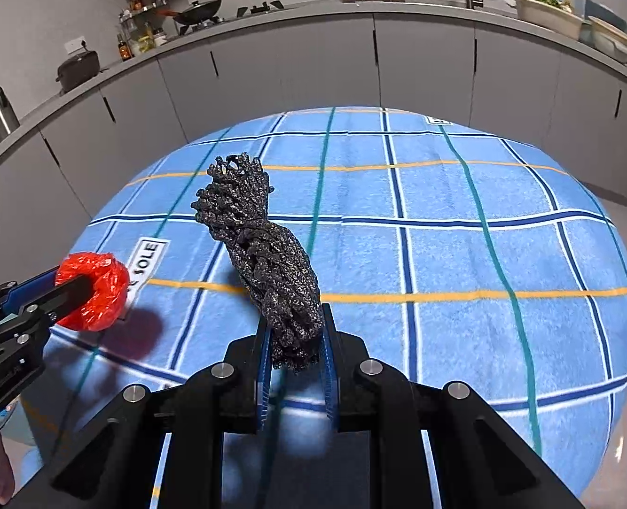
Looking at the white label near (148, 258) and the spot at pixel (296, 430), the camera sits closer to the spot at pixel (296, 430).
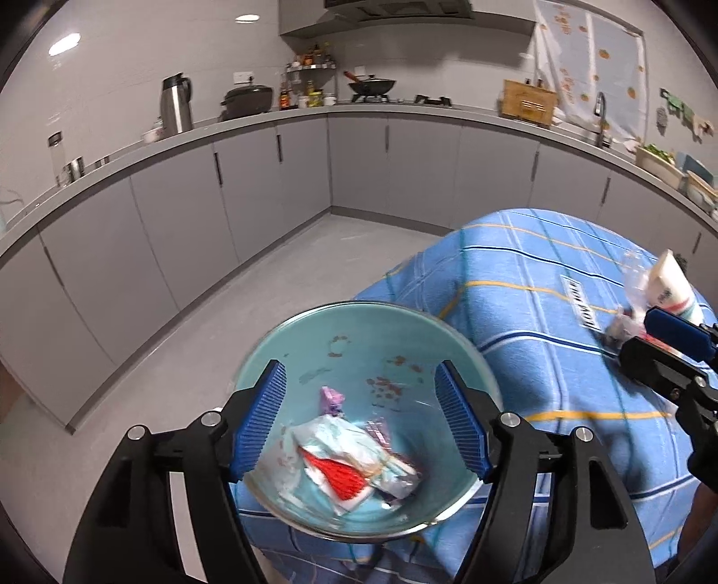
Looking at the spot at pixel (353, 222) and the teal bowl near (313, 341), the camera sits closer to the teal bowl near (313, 341).
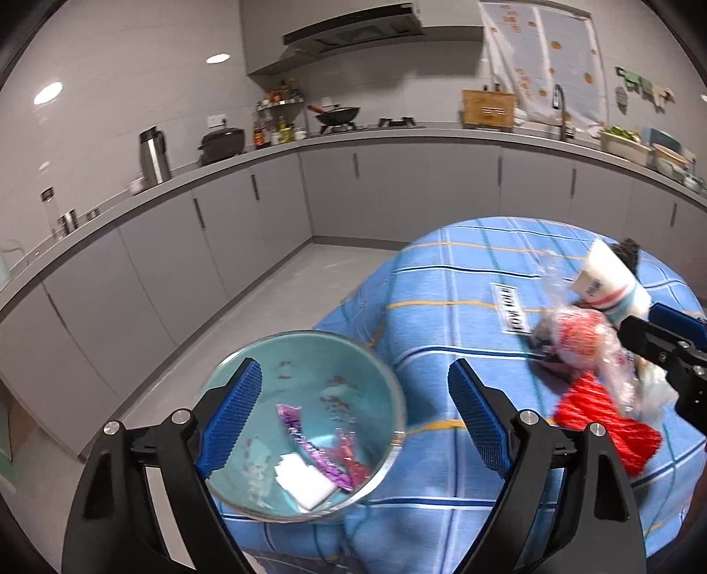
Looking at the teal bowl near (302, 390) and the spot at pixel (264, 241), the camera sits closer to the teal bowl near (302, 390).
